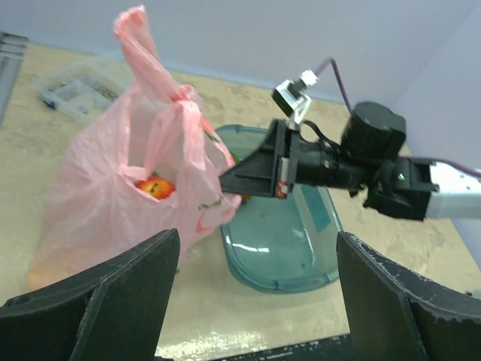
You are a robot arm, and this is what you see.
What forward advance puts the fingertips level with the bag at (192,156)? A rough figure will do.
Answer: 14 cm.
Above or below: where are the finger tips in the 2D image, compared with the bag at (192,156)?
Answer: Below.
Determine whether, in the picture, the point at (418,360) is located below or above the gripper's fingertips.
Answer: Below.
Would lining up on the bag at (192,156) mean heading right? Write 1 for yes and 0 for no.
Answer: 0
